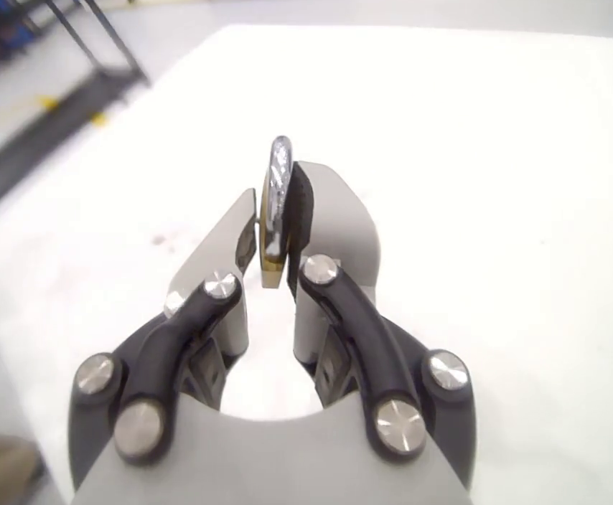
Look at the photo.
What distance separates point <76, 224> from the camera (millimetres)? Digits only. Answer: 391
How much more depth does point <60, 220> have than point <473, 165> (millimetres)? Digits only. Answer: 122
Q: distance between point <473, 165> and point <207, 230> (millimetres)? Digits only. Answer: 242
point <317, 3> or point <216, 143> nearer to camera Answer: point <216, 143>
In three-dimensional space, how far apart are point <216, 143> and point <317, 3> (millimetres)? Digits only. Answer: 2083
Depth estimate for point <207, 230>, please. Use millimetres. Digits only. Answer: 326
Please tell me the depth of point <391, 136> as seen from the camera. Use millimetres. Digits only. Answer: 327
